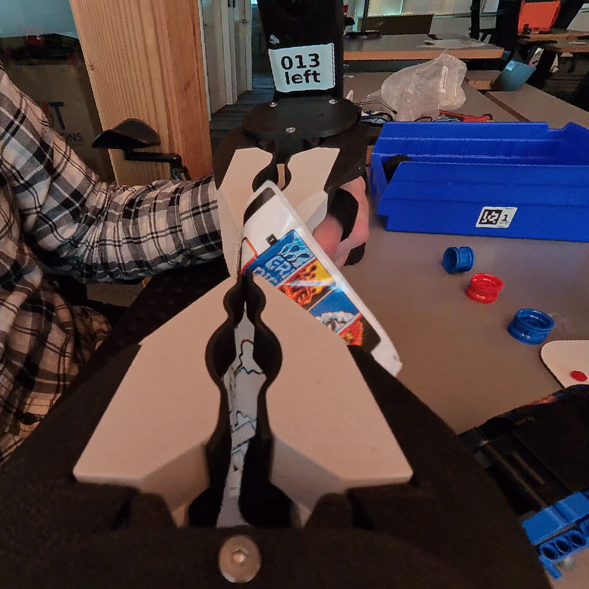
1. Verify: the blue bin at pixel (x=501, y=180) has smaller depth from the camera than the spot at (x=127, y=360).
No
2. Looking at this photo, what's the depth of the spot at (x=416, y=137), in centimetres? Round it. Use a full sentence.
Along the camera's viewing axis, the spot at (x=416, y=137) is 66 centimetres out.
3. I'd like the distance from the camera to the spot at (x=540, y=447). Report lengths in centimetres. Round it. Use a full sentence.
The depth of the spot at (x=540, y=447) is 19 centimetres.
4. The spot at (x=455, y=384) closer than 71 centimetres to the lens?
Yes
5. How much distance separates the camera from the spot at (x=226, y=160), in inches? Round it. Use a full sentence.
Along the camera's viewing axis, the spot at (x=226, y=160) is 8 inches out.
